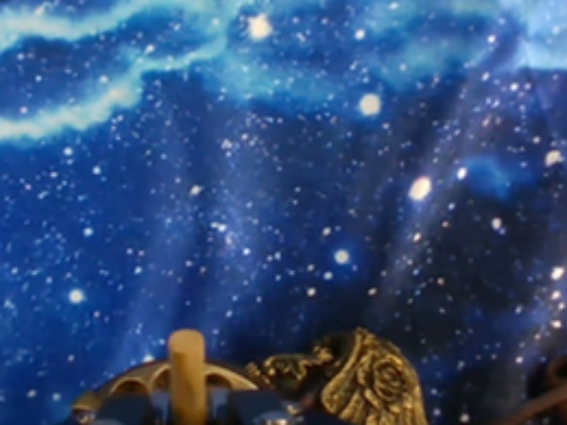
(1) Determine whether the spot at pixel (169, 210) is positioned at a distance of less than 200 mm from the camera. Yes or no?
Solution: no
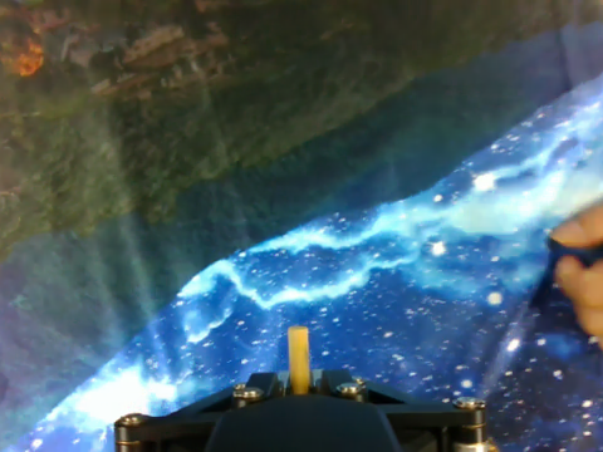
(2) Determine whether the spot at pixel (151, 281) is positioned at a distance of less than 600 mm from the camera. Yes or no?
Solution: yes
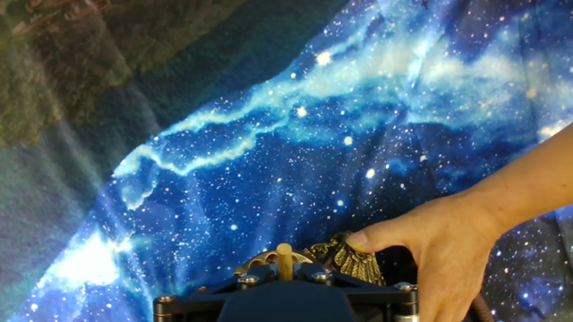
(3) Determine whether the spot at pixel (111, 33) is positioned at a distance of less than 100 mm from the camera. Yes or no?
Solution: no
